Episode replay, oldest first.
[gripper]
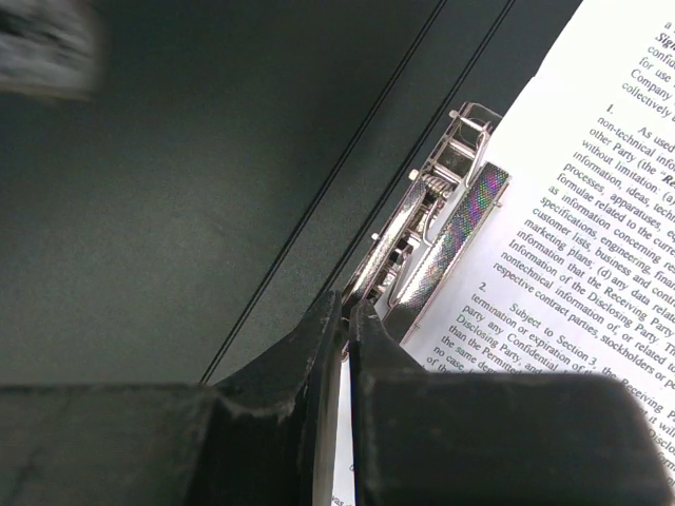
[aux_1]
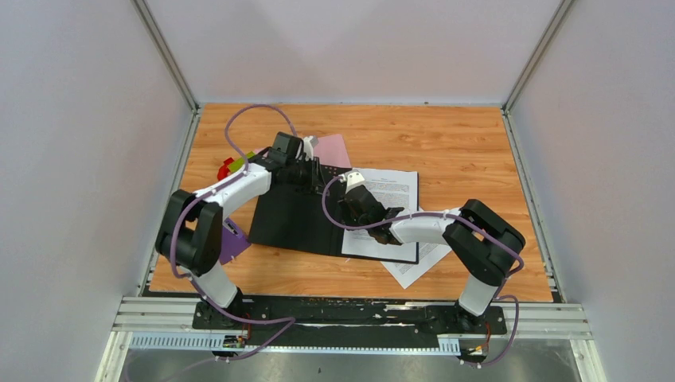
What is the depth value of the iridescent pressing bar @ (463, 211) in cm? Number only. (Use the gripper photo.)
14.8
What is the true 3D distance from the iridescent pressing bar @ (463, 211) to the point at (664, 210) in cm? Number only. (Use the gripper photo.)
6.3
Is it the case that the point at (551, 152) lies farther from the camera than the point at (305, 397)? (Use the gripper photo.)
Yes
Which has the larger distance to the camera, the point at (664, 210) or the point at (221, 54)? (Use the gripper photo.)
point at (221, 54)
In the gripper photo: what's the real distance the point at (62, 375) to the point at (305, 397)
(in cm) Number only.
15.5
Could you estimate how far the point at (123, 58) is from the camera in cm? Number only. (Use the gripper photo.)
17.5
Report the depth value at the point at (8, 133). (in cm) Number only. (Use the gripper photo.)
18.6
